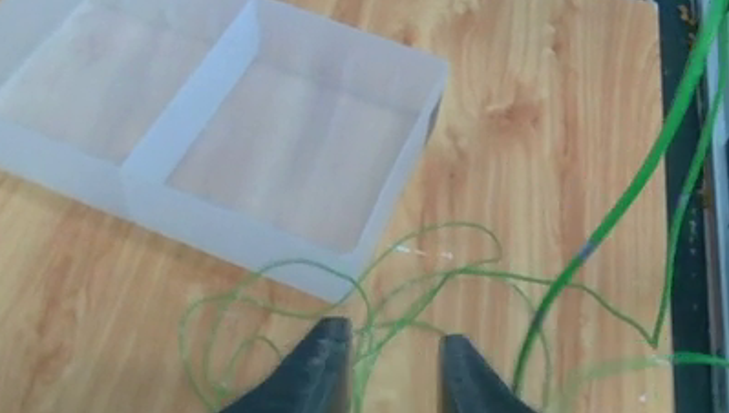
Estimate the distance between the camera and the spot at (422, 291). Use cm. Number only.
49.3

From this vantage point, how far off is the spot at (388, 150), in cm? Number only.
55.6

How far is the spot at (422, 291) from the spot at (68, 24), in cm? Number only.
33.4

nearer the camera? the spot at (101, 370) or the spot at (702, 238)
spot at (101, 370)

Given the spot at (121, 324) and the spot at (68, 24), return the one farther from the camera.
spot at (68, 24)

